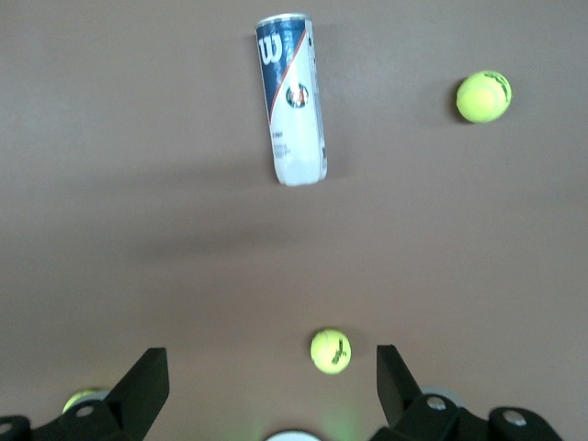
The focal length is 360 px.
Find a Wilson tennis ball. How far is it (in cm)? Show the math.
Location: (484, 96)
Edges: (484, 71), (484, 122)
Apparent size = 122 − 71 = 51 px
Actual size ≈ 6.7 cm
Depth = focal length × actual size ÷ apparent size = 360 × 6.7 ÷ 51 = 47.3 cm
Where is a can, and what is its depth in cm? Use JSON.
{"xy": [285, 34], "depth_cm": 42.5}
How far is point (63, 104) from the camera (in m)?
0.52
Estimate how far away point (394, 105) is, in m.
0.52
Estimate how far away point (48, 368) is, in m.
0.66
